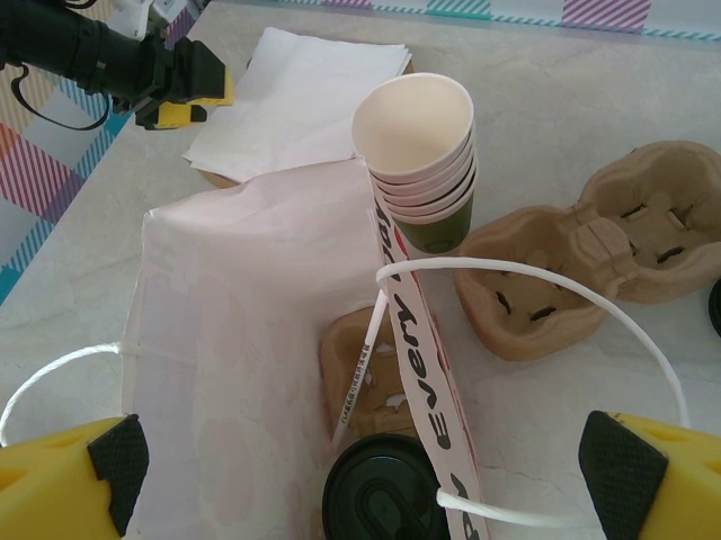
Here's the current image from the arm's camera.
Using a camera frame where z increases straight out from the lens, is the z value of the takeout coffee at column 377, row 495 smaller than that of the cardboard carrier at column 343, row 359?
Yes

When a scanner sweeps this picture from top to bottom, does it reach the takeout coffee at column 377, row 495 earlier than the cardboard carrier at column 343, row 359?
No

